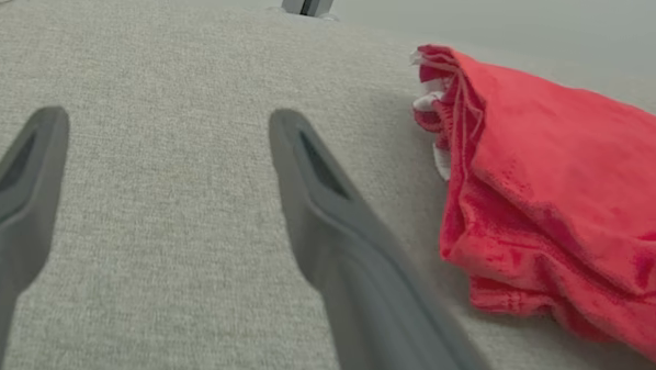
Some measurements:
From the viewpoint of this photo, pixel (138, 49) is 30 centimeters away.
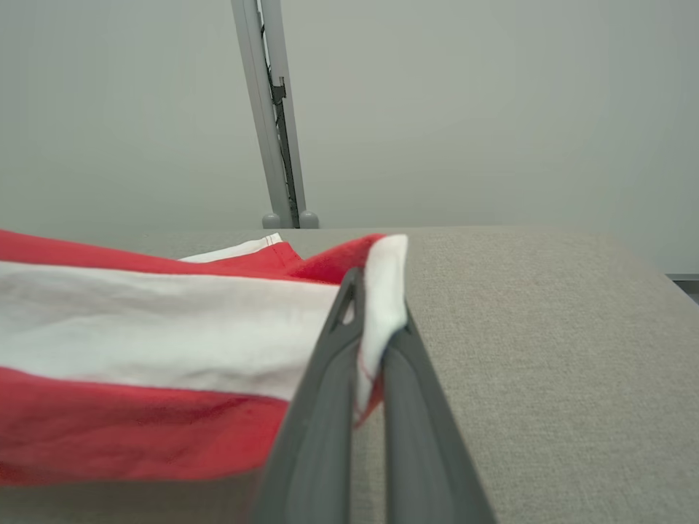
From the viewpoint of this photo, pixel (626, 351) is 25 centimeters away.
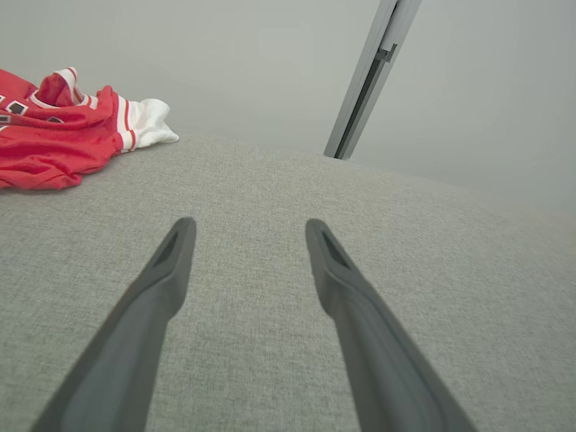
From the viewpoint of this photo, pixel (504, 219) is 38 centimeters away.
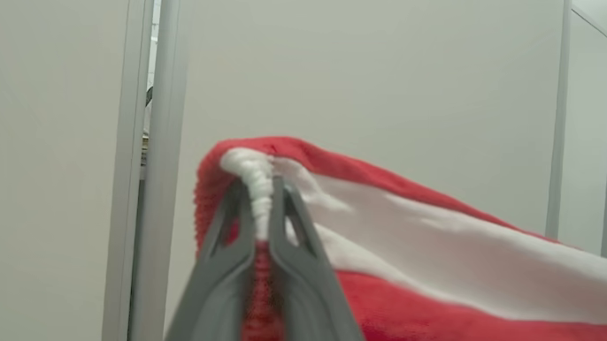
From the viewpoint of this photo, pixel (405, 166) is 77 centimeters away.
